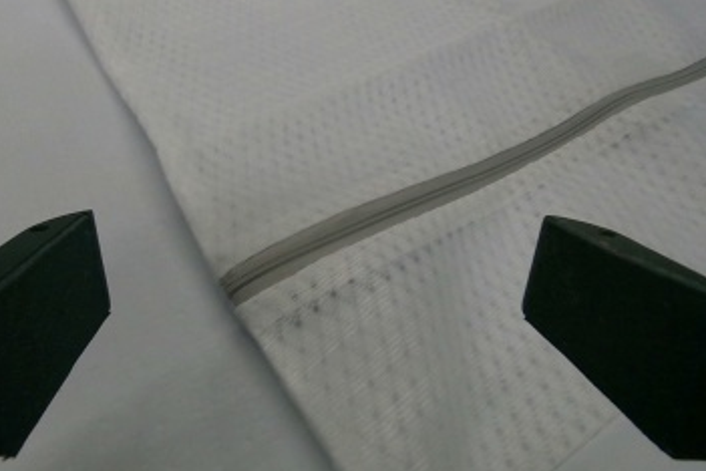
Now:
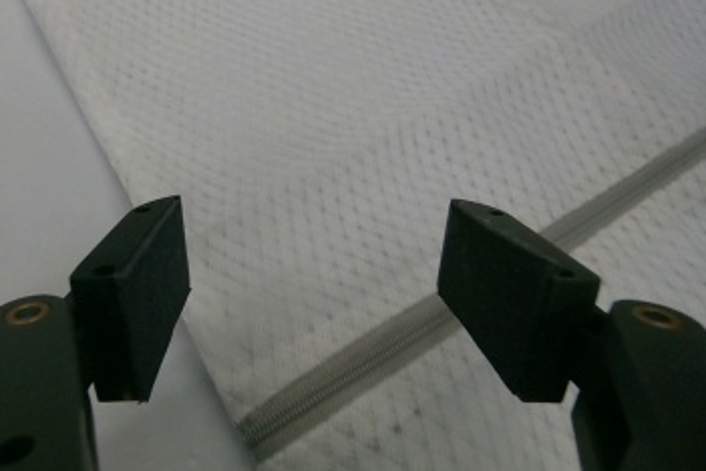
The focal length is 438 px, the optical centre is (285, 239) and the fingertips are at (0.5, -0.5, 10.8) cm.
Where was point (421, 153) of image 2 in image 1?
[385, 101]
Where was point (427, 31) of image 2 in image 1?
[396, 14]
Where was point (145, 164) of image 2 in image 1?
[152, 99]
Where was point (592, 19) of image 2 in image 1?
[534, 8]
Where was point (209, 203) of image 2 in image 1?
[205, 129]
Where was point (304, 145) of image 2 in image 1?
[286, 93]
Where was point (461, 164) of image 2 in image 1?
[418, 110]
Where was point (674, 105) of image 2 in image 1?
[595, 74]
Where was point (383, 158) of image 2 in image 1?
[352, 102]
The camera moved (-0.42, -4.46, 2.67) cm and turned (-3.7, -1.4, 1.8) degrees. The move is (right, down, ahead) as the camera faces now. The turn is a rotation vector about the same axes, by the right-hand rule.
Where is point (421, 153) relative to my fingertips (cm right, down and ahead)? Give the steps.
Match in image 1: (385, 101)
Lens distortion: small
Without the rotation = (385, 101) rotated by (3.7, 1.4, -1.8) degrees = (394, 65)
Shift in y = 65 - 153 = -88 px
Pixels from centre = 65 - 239 = -174 px
Depth = (focal length * move down - pixels from centre * move ahead) / shift = (438 * (-4.46) - (-174) * 2.67) / (-88) = (-1953.48 - (-464.58)) / (-88) = -1488.9 / (-88) = 16.9 cm
Right of the camera = (x - centre x) * depth / focal length = (421 - 285) * 16.9 / 438 = 5.2 cm
Down from the camera = (y - centre y) * depth / focal length = (153 - 239) * 16.9 / 438 = -3.3 cm
Offset = (right, down, depth) - fingertips = (5.2, -3.3, 16.9) - (0.5, -0.5, 10.8) = (4.7, -2.8, 6.1) cm
Between the fingers? no
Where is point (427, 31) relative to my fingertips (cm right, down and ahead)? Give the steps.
Match in image 1: (396, 14)
Lens distortion: small
Without the rotation = (396, 14) rotated by (3.7, 1.4, -1.8) degrees = (404, -28)
Shift in y = -28 - 31 = -59 px
Pixels from centre = -28 - 239 = -267 px
Depth = (focal length * move down - pixels from centre * move ahead) / shift = (438 * (-4.46) - (-267) * 2.67) / (-59) = (-1953.48 - (-712.89)) / (-59) = -1240.59 / (-59) = 21.0 cm
Right of the camera = (x - centre x) * depth / focal length = (427 - 285) * 21.0 / 438 = 6.8 cm
Down from the camera = (y - centre y) * depth / focal length = (31 - 239) * 21.0 / 438 = -10.0 cm
Offset = (right, down, depth) - fingertips = (6.8, -10.0, 21.0) - (0.5, -0.5, 10.8) = (6.3, -9.5, 10.2) cm
Between the fingers? no
